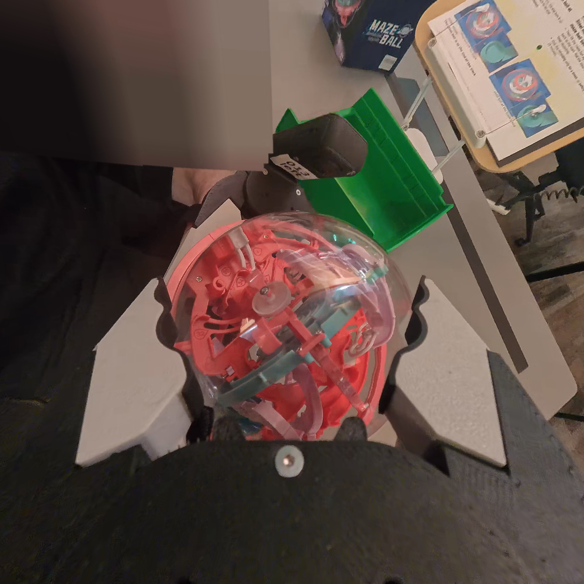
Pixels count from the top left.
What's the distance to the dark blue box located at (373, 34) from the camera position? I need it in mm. 564 mm
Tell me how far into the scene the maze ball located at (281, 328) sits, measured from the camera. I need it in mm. 125 mm
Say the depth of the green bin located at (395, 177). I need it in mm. 510 mm
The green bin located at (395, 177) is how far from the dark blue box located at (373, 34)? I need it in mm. 358 mm
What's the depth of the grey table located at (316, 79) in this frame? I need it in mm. 577 mm
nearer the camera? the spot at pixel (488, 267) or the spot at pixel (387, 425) the spot at pixel (387, 425)
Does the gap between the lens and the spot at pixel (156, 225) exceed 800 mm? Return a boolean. false
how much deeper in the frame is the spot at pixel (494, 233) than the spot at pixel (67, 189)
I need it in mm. 349 mm
